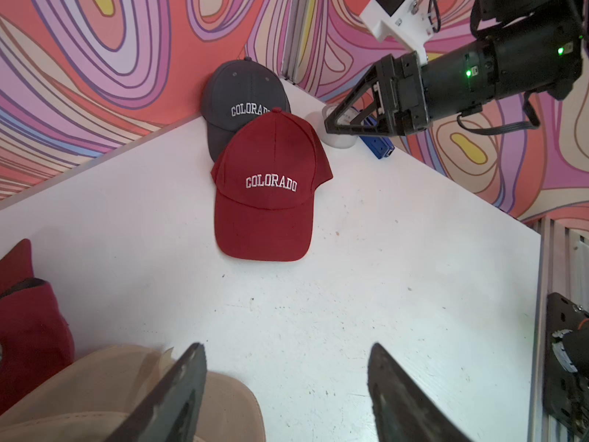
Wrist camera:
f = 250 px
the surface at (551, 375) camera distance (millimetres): 358
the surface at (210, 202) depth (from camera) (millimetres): 414
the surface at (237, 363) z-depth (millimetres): 292
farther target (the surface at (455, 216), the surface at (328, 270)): surface at (455, 216)
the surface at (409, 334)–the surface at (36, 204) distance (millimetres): 569
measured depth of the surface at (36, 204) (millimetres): 348
